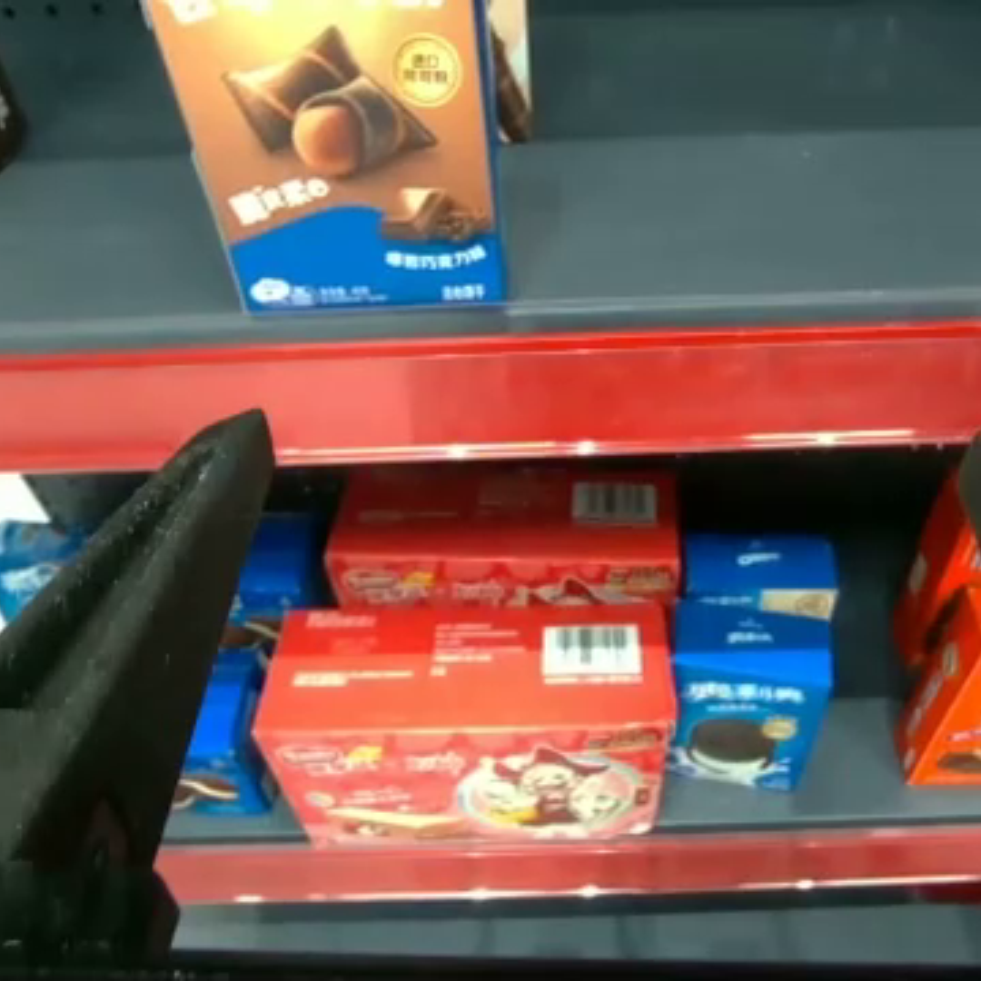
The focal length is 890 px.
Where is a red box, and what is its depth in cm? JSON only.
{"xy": [456, 723], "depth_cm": 53.5}
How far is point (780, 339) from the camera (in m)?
0.294
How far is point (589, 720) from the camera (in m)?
0.531
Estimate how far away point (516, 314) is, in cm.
30.5
